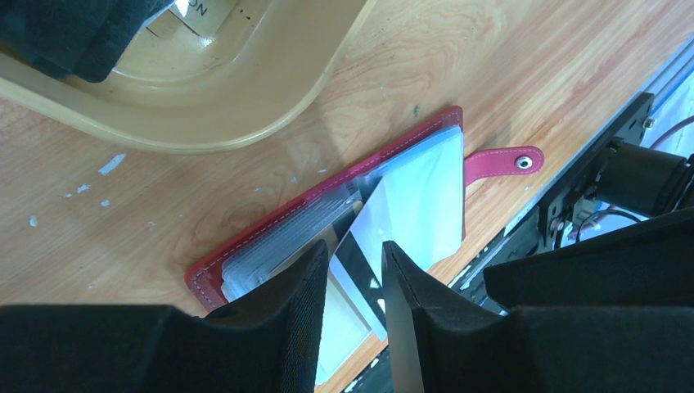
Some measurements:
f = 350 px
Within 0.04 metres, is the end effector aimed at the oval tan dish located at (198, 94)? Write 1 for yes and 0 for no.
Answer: 0
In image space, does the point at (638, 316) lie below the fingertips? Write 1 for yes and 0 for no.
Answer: 1
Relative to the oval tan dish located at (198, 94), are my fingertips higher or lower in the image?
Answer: lower
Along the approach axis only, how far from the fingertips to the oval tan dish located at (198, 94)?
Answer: approximately 0.016 metres
